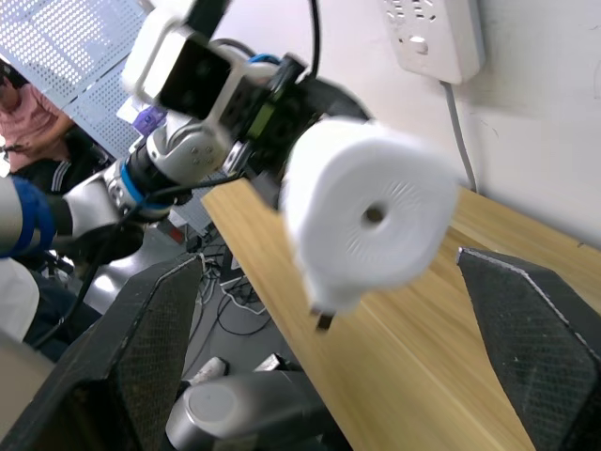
Give me the range from the camera to pixel [69, 101].
Answer: 135.4 centimeters
At what distance from the camera does pixel [246, 434] appear?
Answer: 44.2 centimeters
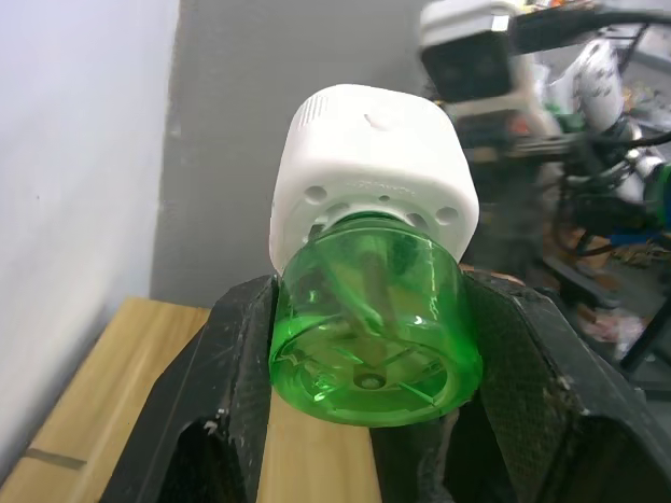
Give me the range from the camera to pixel [550, 345].
Answer: 6.5 centimeters
At what distance from the camera does pixel [531, 103] appear?
Answer: 20.3 centimeters
